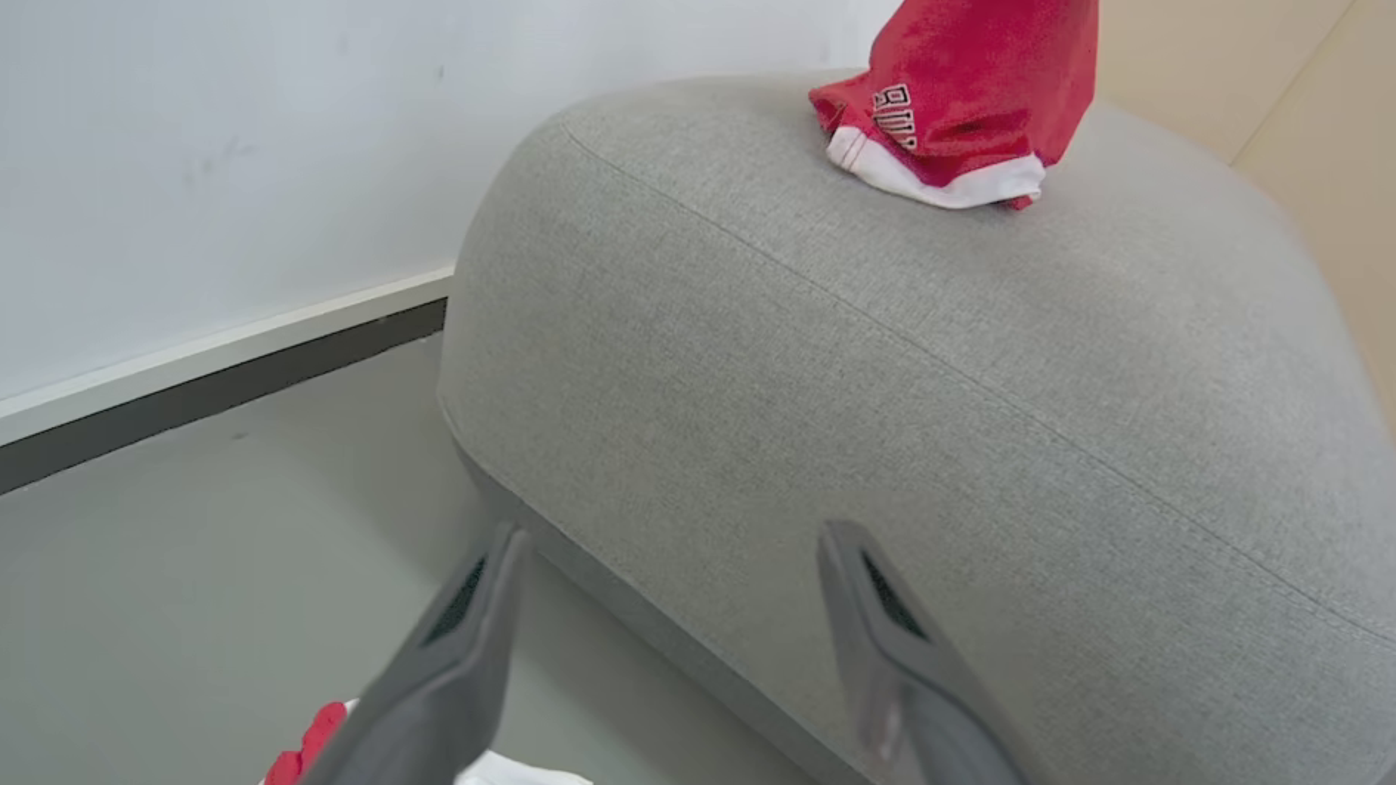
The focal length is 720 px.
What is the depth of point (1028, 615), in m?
0.323
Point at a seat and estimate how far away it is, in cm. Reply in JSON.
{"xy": [966, 410], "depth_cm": 32.6}
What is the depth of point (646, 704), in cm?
53.4
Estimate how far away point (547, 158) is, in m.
0.406
